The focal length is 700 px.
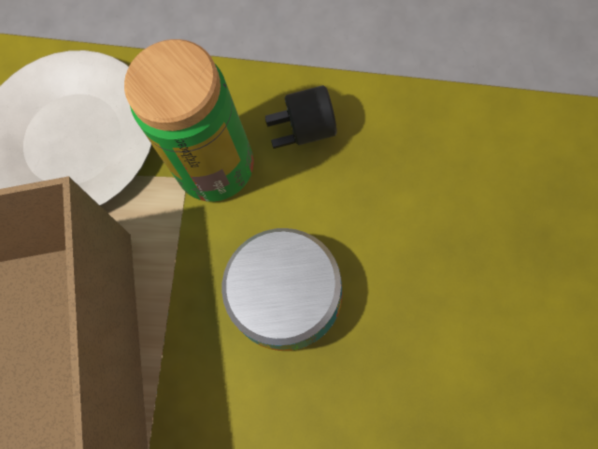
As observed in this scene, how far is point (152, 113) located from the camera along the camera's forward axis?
1.392 ft

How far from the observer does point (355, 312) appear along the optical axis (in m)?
0.514

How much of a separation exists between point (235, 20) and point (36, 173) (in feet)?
3.680

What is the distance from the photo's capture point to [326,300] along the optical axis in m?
0.483

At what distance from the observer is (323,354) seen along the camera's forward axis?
506 mm

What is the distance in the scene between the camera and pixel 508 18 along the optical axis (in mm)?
1539

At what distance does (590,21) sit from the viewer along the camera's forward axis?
4.977 ft

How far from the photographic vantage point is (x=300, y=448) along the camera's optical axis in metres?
0.487

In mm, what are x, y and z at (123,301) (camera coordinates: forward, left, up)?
(502, 126, -55)

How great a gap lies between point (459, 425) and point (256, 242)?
0.623 feet

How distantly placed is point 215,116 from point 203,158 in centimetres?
4.1

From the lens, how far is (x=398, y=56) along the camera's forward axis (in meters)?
1.535

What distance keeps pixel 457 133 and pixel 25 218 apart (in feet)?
1.077

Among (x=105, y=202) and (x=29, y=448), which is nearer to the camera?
(x=29, y=448)

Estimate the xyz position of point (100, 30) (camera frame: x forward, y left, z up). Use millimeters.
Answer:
(1631, 464, 454)

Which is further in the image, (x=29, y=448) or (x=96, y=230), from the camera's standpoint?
(x=29, y=448)

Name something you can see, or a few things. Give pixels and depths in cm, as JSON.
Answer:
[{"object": "can", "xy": [282, 289], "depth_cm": 48.9}, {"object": "charger", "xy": [306, 117], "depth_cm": 52.4}, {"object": "plate", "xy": [70, 124], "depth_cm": 58.2}, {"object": "jar", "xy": [190, 118], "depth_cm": 42.5}]
